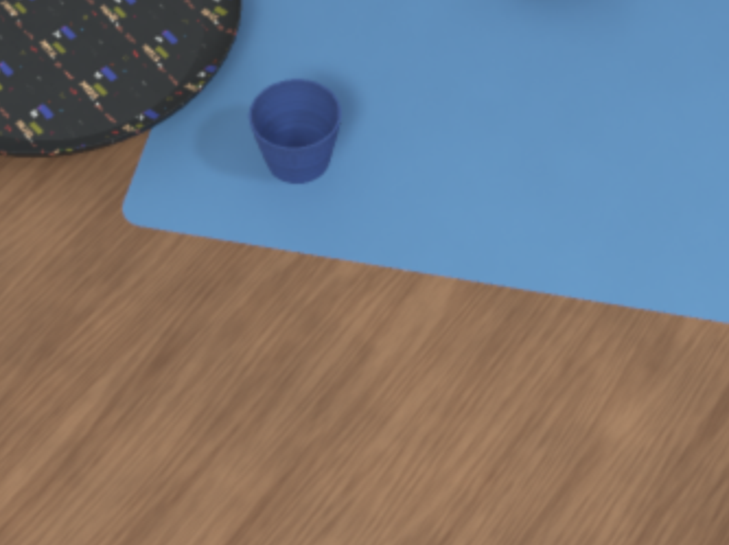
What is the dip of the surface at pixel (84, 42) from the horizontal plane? 0°
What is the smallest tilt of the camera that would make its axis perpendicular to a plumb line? 57°
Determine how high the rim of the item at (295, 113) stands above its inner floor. 4 centimetres
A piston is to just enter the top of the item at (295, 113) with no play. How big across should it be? 5 centimetres
